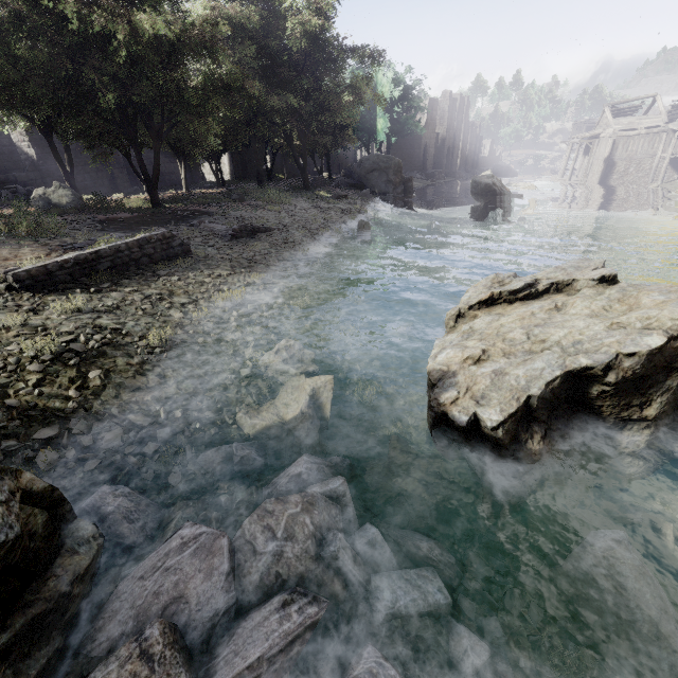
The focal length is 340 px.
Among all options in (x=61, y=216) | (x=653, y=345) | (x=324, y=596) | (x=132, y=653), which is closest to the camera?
(x=132, y=653)

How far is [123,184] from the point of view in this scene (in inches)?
1053

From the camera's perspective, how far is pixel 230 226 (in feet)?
40.2

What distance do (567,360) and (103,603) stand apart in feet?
15.2

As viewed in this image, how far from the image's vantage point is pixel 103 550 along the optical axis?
10.3ft

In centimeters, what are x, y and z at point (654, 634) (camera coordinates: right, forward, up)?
(258, 278, -242)

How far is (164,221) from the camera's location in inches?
463

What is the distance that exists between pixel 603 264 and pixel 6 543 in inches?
316

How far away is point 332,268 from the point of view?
10.5 metres

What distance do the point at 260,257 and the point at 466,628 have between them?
926cm

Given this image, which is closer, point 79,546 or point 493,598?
point 79,546

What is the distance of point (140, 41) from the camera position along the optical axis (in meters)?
9.95

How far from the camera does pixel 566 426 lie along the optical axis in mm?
3652

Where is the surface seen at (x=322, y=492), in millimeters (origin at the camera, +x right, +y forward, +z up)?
(-171, 3529, -1594)

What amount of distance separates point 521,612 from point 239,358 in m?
5.01

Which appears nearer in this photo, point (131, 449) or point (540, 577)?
point (540, 577)

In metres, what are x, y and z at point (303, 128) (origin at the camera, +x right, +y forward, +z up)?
(-2.35, 22.45, 13.93)

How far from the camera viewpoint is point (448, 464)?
14.8ft

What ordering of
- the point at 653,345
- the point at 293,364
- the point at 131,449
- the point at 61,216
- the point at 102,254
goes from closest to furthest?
the point at 653,345, the point at 131,449, the point at 293,364, the point at 102,254, the point at 61,216

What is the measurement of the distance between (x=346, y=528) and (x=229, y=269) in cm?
724

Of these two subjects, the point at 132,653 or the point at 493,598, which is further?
the point at 493,598

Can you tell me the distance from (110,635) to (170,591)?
16.7 inches

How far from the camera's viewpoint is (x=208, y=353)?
19.2 feet
